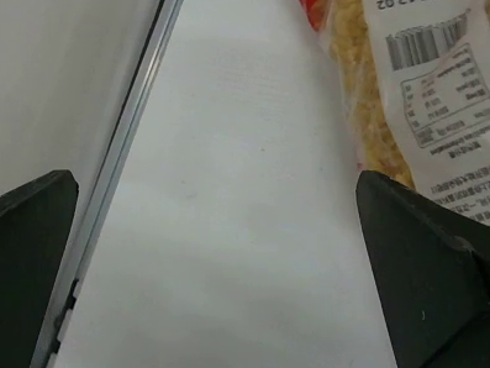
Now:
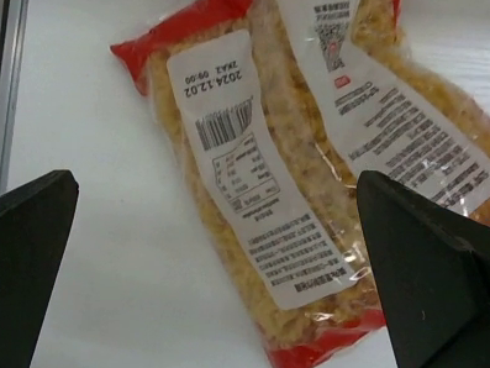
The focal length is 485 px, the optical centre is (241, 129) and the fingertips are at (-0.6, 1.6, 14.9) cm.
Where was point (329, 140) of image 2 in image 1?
out of view
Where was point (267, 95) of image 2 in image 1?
out of view
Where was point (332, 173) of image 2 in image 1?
out of view
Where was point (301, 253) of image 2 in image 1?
out of view
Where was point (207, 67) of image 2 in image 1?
out of view
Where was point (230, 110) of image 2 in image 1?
[434, 26]
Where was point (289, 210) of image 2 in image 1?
out of view
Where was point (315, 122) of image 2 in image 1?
out of view
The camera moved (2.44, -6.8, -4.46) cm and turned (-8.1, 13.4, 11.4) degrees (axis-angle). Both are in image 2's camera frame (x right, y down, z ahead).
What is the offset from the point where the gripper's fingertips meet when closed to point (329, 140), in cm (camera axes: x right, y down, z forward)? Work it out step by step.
Match in image 1: out of view, so can't triangulate
Depth ~ 20.8 cm
Right of the camera = (x - centre x) * depth / focal length = (329 - 241) * 20.8 / 485 = 3.8 cm
Down from the camera = (y - centre y) * depth / focal length = (140 - 129) * 20.8 / 485 = 0.5 cm
From the fingertips = (right, down, depth) - fingertips = (3.8, 0.5, 20.8) - (-0.6, 1.6, 14.9) = (4.4, -1.1, 5.9) cm
Would closing now pinch that exact spot? no
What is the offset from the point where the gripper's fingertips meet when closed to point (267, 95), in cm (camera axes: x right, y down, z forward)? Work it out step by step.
Match in image 1: out of view, so can't triangulate
Depth ~ 21.9 cm
Right of the camera = (x - centre x) * depth / focal length = (267 - 241) * 21.9 / 485 = 1.2 cm
Down from the camera = (y - centre y) * depth / focal length = (95 - 129) * 21.9 / 485 = -1.5 cm
From the fingertips = (right, down, depth) - fingertips = (1.2, -1.5, 21.9) - (-0.6, 1.6, 14.9) = (1.8, -3.1, 7.0) cm
Would closing now pinch that exact spot? no
